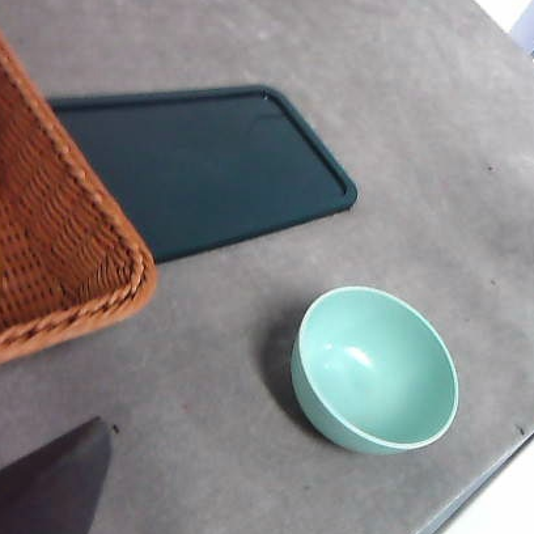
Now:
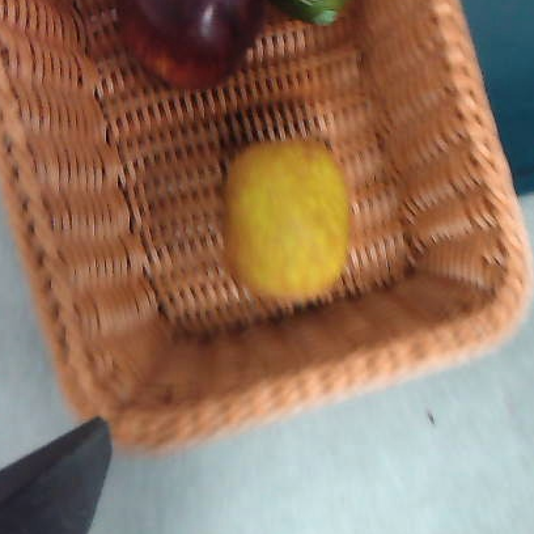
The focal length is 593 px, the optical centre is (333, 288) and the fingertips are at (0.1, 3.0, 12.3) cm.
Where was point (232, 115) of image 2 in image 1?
out of view
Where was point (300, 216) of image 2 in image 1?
out of view
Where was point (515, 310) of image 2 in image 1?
[147, 286]
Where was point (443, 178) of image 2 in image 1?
[74, 226]
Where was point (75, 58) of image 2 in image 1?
out of view
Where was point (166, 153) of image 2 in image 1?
out of view
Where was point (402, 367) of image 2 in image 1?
[56, 328]
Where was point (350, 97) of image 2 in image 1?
out of view
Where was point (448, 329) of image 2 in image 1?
[95, 303]
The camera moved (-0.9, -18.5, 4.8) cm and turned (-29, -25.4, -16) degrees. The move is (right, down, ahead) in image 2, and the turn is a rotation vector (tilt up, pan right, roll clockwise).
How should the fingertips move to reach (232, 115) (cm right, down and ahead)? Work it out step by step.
In image 1: out of view, so can't triangulate
Depth ≈ 29.3 cm
Right of the camera = (x - centre x) * depth / focal length = (232 - 333) * 29.3 / 593 = -5.0 cm
Down from the camera = (y - centre y) * depth / focal length = (115 - 288) * 29.3 / 593 = -8.5 cm
Offset = (right, down, depth) - fingertips = (-5.0, -8.5, 29.3) - (0.1, 3.0, 12.3) = (-5.1, -11.5, 17.0) cm
Between the fingers? no
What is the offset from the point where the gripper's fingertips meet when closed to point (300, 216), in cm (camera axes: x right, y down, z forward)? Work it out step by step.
In image 1: out of view, so can't triangulate
Depth ≈ 24.7 cm
Right of the camera = (x - centre x) * depth / focal length = (300 - 333) * 24.7 / 593 = -1.4 cm
Down from the camera = (y - centre y) * depth / focal length = (216 - 288) * 24.7 / 593 = -3.0 cm
Offset = (right, down, depth) - fingertips = (-1.4, -3.0, 24.7) - (0.1, 3.0, 12.3) = (-1.5, -6.0, 12.4) cm
Between the fingers? no
